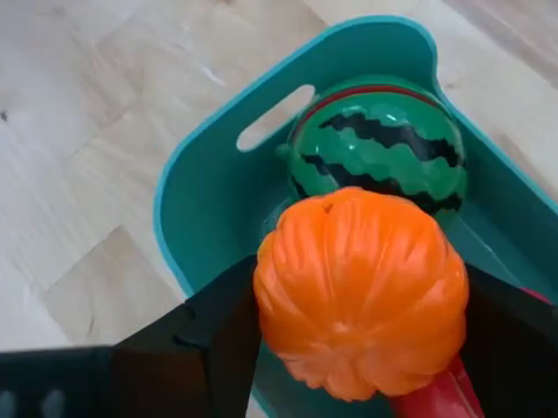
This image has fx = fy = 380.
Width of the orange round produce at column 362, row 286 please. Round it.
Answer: 4 cm
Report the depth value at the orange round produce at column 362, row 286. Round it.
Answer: 7 cm
